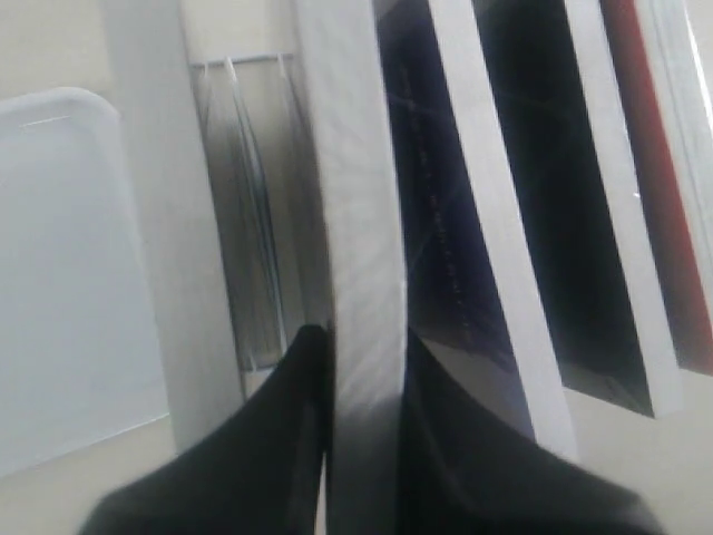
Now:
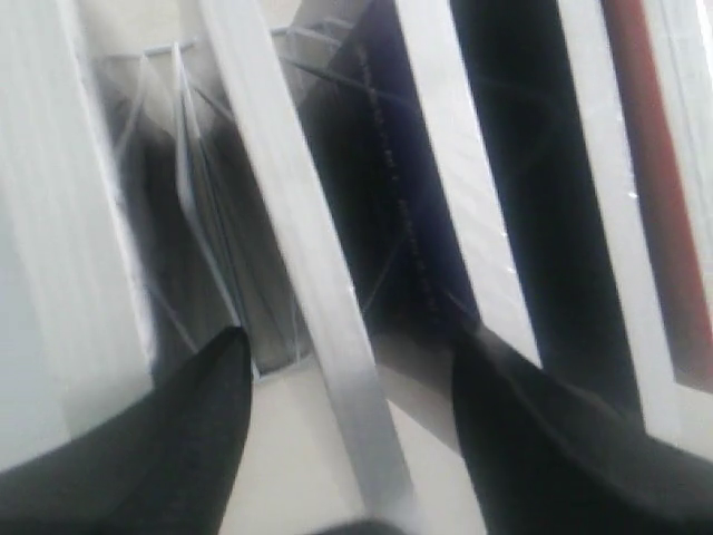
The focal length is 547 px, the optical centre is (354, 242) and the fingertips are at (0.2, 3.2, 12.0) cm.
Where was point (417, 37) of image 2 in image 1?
[451, 60]
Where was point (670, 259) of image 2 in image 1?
[671, 254]
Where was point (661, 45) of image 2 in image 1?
[659, 72]
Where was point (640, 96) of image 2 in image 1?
[641, 113]
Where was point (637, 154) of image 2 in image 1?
[640, 161]
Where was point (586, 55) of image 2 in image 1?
[595, 76]
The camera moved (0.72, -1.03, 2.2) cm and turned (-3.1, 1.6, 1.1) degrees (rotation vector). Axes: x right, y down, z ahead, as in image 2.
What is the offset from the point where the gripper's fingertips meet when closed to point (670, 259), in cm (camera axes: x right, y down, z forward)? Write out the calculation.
Match in image 1: (671, 254)
Lens distortion: small
Without the rotation = (671, 254) rotated by (3.1, -1.6, -1.1) degrees = (651, 219)
Parallax in y = 219 − 259 = -40 px
Pixels from centre = 219 − 242 = -23 px
Depth = (focal length × move down − pixels from centre × move ahead) ÷ parallax = (547 × (-1.03) − (-23) × 2.2) ÷ (-40) = (-563.41 − (-50.6)) ÷ (-40) = -512.81 ÷ (-40) = 12.8 cm
Right of the camera = (x − centre x) × depth ÷ focal length = (670 − 354) × 12.8 ÷ 547 = 7.4 cm
Down from the camera = (y − centre y) × depth ÷ focal length = (259 − 242) × 12.8 ÷ 547 = 0.4 cm
From the fingertips = (right, down, depth) − fingertips = (7.4, 0.4, 12.8) − (0.2, 3.2, 12.0) = (7.2, -2.8, 0.8) cm
Is that point where the fingertips would close? no
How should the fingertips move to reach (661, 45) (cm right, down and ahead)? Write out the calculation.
Match in image 1: (659, 72)
Lens distortion: small
Without the rotation = (659, 72) rotated by (3.1, -1.6, -1.1) degrees = (641, 36)
Parallax in x = 641 − 661 = -20 px
Pixels from centre = 641 − 354 = 287 px
Depth = (focal length × move right − pixels from centre × move ahead) ÷ parallax = (547 × 0.72 − 287 × 2.2) ÷ (-20) = (393.84 − 631.4) ÷ (-20) = -237.56 ÷ (-20) = 11.9 cm
Right of the camera = (x − centre x) × depth ÷ focal length = (661 − 354) × 11.9 ÷ 547 = 6.7 cm
Down from the camera = (y − centre y) × depth ÷ focal length = (45 − 242) × 11.9 ÷ 547 = -4.3 cm
From the fingertips = (right, down, depth) − fingertips = (6.7, -4.3, 11.9) − (0.2, 3.2, 12.0) = (6.5, -7.5, -0.1) cm
Is that point where the fingertips would close? no
